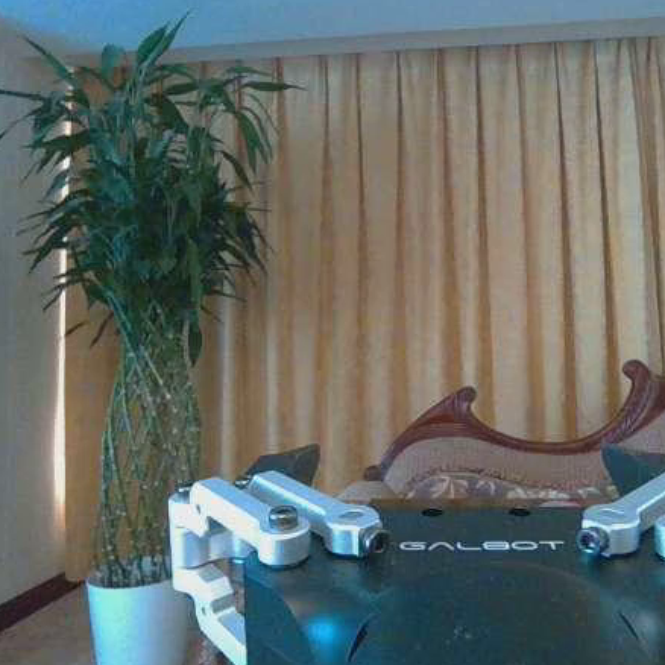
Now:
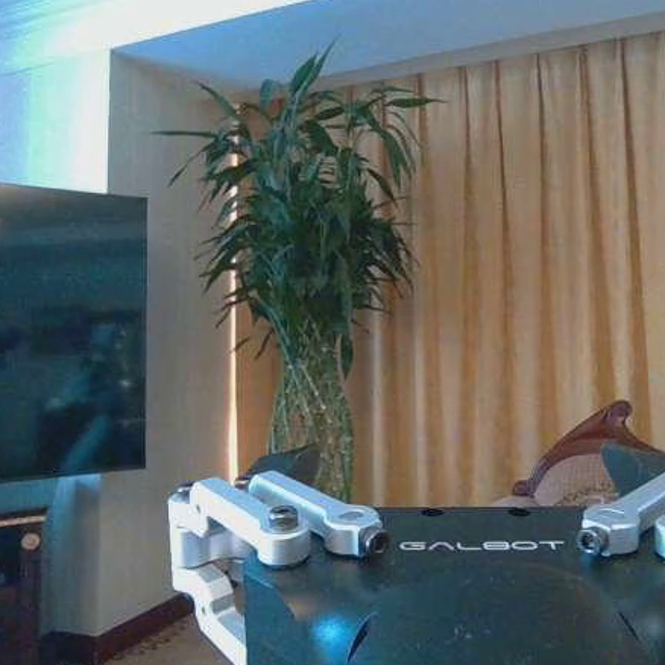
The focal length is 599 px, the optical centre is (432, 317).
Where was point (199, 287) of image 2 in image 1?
[23, 266]
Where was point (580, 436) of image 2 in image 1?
[429, 421]
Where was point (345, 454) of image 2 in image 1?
[191, 445]
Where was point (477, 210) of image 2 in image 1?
[334, 200]
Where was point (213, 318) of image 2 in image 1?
[39, 300]
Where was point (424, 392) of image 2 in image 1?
[276, 381]
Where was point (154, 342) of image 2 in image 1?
out of view
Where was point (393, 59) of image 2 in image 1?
[252, 40]
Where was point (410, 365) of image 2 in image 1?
[263, 354]
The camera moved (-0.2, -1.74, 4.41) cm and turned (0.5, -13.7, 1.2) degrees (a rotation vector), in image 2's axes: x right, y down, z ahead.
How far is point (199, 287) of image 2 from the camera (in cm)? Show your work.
Match in image 1: (23, 266)
Lens distortion: small
Without the rotation = (23, 266) rotated by (-0.5, 13.7, -1.2) degrees = (206, 283)
Shift in x = 206 - 199 = 7 px, too small to triangulate
Depth ~ 266.3 cm
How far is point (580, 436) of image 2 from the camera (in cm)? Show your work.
Match in image 1: (429, 421)
Lens distortion: small
Without the rotation = (429, 421) rotated by (-0.5, 13.7, -1.2) degrees = (577, 428)
Shift in y = 428 - 436 = -8 px, too small to triangulate
Depth ~ 187.5 cm
